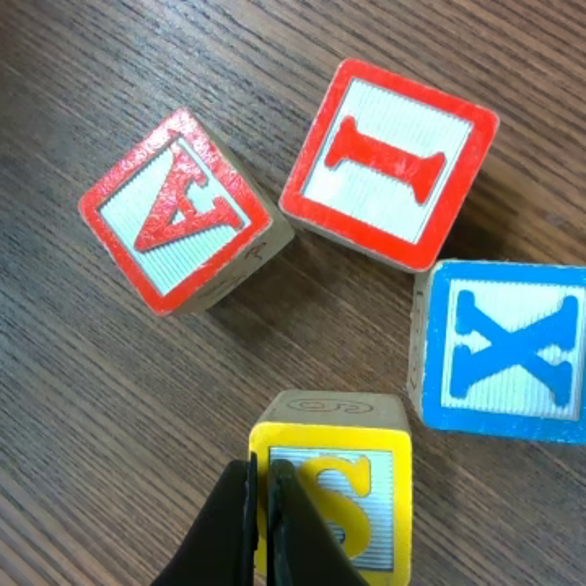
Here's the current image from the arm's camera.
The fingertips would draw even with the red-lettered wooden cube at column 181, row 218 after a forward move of 2.6 cm.
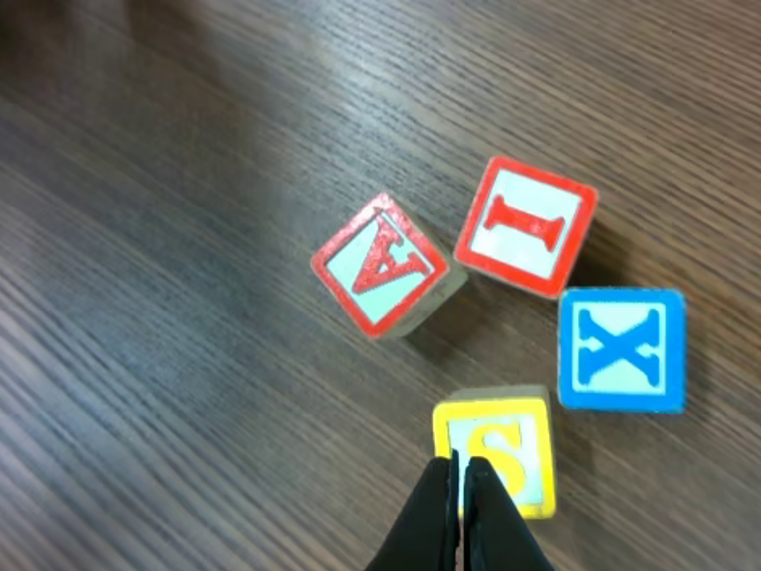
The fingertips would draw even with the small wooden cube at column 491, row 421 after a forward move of 3.6 cm.
